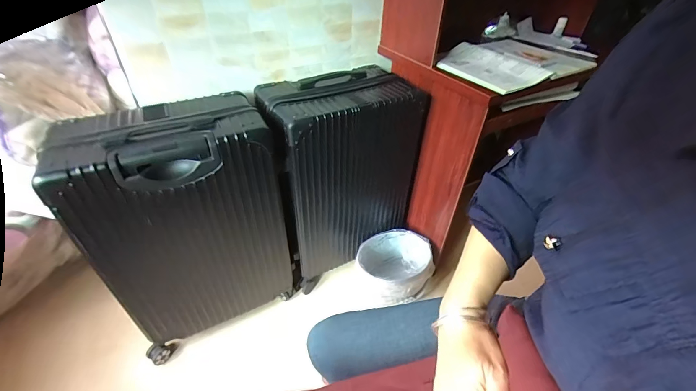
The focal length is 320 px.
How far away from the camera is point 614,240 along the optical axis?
0.188 meters

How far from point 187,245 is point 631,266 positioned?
0.825 metres

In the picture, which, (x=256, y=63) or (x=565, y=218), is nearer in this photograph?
(x=565, y=218)

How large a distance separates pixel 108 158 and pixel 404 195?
0.855m

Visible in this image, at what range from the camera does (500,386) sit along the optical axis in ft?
0.879

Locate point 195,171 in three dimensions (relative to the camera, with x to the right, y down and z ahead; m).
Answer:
(-0.319, -0.050, 0.680)

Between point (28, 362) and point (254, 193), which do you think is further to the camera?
point (28, 362)

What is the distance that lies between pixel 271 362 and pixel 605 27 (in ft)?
4.879

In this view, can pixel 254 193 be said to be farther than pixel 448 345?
Yes

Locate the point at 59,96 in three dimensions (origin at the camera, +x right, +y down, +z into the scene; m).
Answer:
(-0.689, -0.236, 0.775)

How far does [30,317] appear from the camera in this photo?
1.005 meters

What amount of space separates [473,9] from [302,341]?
1099mm

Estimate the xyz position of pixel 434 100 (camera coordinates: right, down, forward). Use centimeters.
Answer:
(23.8, -26.3, 89.7)

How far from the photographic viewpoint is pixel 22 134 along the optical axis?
2.277 ft

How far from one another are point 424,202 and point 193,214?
0.723 meters

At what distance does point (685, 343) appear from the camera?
0.144 metres

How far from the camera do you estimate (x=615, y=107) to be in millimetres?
212

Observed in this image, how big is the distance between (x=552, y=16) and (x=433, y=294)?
1003mm

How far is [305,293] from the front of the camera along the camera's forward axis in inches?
44.27

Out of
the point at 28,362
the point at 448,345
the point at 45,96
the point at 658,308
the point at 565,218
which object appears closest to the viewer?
the point at 658,308

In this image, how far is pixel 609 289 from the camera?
18.1 cm

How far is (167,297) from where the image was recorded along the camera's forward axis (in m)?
0.847

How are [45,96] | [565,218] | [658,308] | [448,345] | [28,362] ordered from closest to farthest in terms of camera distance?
[658,308]
[565,218]
[448,345]
[45,96]
[28,362]
